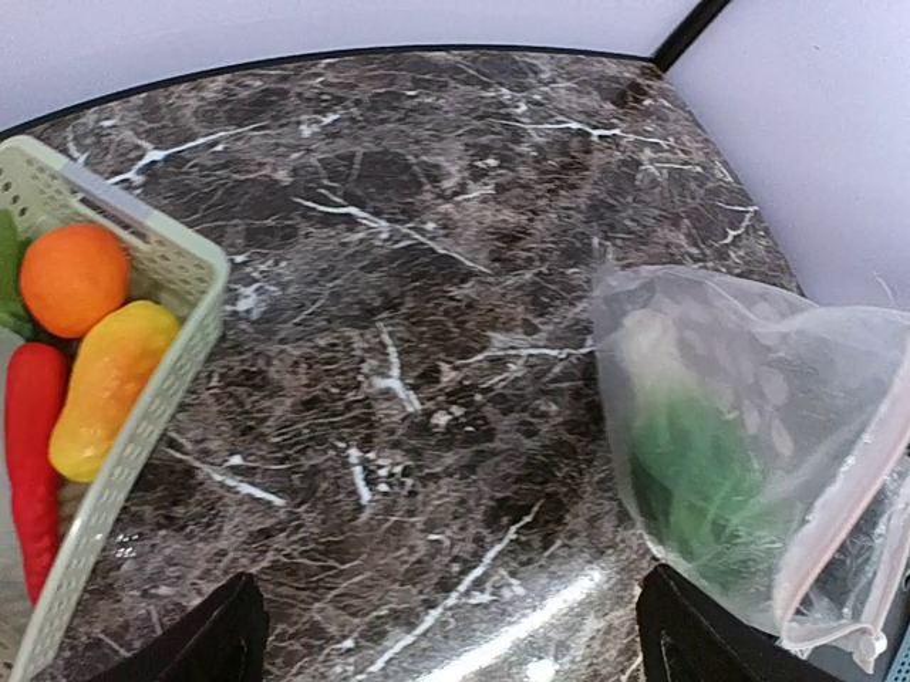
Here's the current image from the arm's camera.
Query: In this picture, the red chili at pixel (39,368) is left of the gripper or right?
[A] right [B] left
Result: B
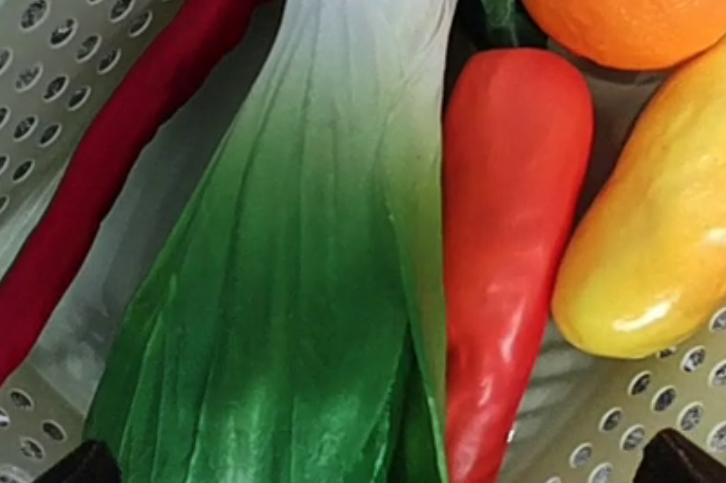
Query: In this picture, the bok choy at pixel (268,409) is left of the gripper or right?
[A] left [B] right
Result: A
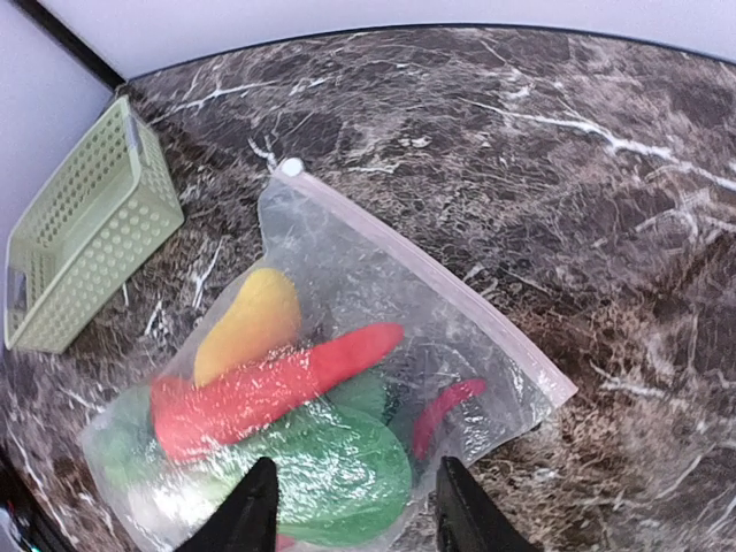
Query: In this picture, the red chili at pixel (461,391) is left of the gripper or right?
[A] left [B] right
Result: B
